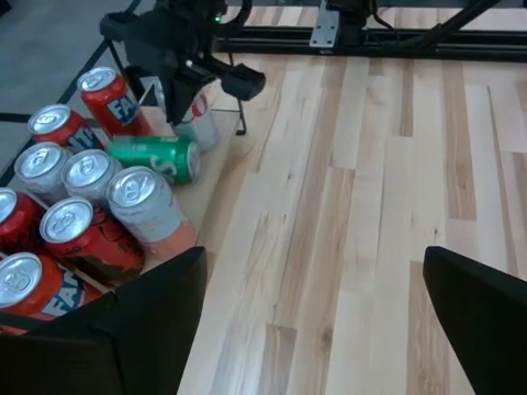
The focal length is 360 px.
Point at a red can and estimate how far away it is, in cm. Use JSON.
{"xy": [108, 98], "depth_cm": 48.8}
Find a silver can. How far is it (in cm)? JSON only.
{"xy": [40, 164], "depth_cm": 40.9}
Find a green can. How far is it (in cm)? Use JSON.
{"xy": [168, 154], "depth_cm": 47.2}
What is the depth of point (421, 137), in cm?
58.9
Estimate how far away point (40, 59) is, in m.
2.289
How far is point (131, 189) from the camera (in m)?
0.379
